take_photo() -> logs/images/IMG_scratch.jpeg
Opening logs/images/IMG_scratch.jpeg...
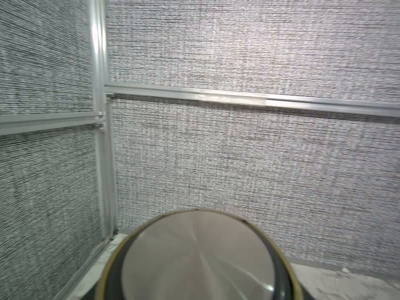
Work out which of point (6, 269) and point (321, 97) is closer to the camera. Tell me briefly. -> Should be point (6, 269).
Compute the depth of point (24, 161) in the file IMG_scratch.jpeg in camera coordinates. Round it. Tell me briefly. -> Looks like 34 cm.
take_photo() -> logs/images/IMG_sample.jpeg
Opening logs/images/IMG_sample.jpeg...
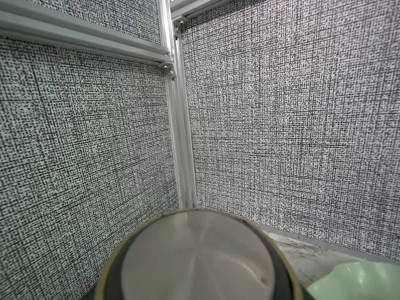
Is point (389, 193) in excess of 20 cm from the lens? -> yep
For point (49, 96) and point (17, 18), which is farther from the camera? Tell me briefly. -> Point (49, 96) is farther.
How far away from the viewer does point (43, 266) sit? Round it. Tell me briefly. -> The depth is 23 cm.
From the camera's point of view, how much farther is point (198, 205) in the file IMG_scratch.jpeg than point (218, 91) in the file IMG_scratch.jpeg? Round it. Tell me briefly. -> Around 12 cm, I think.
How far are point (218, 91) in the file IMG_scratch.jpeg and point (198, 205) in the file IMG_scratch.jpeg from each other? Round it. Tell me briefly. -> It comes to 36 cm.
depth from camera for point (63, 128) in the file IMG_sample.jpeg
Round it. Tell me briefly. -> Roughly 25 cm.
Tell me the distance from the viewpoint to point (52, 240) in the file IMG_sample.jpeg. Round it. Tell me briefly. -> I'd say 24 cm.
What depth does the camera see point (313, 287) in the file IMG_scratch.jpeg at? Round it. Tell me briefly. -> That's 47 cm.
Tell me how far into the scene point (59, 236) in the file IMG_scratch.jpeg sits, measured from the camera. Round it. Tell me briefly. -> The depth is 44 cm.
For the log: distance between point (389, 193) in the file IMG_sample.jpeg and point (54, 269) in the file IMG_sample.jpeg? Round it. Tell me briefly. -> Approximately 56 cm.
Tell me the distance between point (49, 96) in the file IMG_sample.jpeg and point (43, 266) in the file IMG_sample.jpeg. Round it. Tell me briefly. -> roughly 23 cm
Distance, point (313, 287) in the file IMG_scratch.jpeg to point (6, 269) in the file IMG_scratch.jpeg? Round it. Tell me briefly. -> Close to 74 cm.
